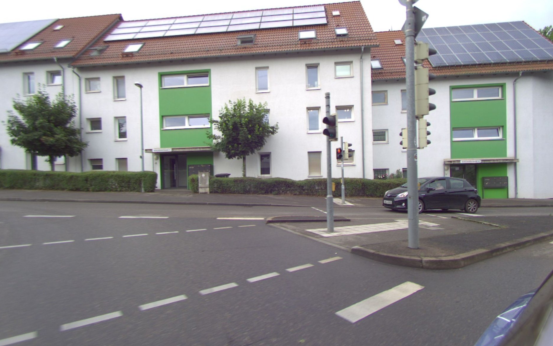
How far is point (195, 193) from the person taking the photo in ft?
55.6

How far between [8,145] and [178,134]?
12757 mm

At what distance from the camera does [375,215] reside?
10557 millimetres

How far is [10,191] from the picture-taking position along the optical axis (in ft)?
53.1

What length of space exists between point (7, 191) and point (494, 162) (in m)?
30.6

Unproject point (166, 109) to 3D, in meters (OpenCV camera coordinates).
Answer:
(-7.47, -4.12, 19.77)

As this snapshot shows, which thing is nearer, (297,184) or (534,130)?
(297,184)

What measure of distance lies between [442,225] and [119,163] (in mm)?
19867

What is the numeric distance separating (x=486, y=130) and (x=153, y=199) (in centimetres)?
2459

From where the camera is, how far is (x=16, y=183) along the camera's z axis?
55.4ft

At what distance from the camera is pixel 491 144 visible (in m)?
20.8

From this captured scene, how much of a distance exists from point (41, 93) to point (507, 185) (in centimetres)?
3329

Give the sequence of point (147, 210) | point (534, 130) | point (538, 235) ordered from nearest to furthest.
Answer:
point (538, 235) → point (147, 210) → point (534, 130)

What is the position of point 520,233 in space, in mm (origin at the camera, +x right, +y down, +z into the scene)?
(5507, 1311, 6775)

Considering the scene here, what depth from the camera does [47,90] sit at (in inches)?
809

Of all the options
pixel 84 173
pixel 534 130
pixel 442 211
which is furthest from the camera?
pixel 534 130

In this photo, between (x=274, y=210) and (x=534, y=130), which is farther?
(x=534, y=130)

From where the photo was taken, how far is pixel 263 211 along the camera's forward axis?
1116 cm

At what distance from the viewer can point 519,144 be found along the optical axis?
2056 cm

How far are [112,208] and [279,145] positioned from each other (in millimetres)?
10779

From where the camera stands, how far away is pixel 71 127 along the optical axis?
60.7ft

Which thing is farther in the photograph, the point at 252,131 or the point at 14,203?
the point at 252,131

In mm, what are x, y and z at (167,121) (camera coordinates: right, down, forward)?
(-7918, -3622, 21106)
